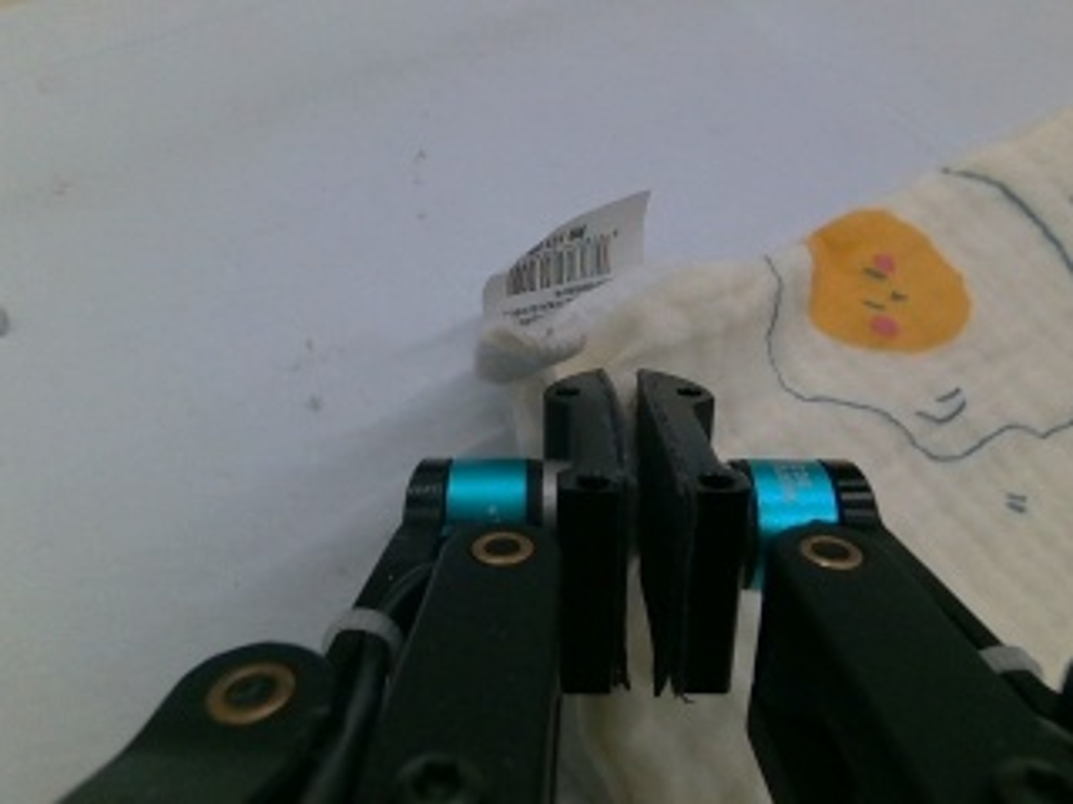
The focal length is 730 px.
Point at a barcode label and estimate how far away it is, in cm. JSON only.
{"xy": [568, 259], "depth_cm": 12.3}
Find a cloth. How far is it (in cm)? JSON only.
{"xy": [1014, 437], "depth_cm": 12.9}
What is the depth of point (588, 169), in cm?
15.6
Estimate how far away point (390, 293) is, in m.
0.135
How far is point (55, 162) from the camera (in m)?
0.147
